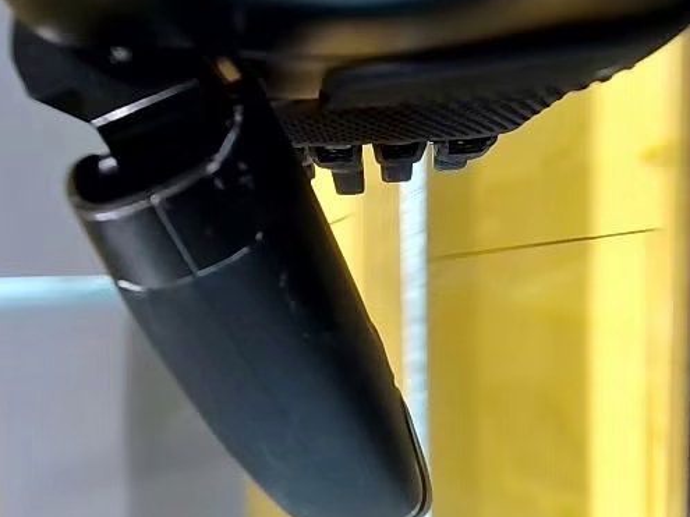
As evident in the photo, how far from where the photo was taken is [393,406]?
7.5 cm

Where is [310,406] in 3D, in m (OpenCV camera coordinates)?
(-0.006, 0.024, 0.066)

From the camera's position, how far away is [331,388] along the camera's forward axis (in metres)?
0.066

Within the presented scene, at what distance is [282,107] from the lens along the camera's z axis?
7.3 cm

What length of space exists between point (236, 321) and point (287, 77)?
0.118ft

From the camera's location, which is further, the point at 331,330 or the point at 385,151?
the point at 385,151

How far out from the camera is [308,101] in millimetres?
72

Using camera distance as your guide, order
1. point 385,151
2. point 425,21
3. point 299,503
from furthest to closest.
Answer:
point 385,151 → point 299,503 → point 425,21

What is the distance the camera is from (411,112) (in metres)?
0.077

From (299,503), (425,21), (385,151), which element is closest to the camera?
(425,21)

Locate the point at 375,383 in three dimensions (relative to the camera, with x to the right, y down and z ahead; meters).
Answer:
(0.005, 0.021, 0.070)

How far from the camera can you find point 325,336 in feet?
0.208

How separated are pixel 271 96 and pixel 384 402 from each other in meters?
0.053

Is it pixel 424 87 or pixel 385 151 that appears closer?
pixel 424 87

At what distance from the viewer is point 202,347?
0.063m

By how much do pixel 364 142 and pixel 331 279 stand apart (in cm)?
3.9

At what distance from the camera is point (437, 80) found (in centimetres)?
6.3

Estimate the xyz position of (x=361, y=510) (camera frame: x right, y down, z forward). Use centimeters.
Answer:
(0.3, 4.7, 7.5)

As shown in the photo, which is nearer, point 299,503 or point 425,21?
point 425,21

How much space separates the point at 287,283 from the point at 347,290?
0.012 meters

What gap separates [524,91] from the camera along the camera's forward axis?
6.6 centimetres

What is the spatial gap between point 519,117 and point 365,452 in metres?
0.065
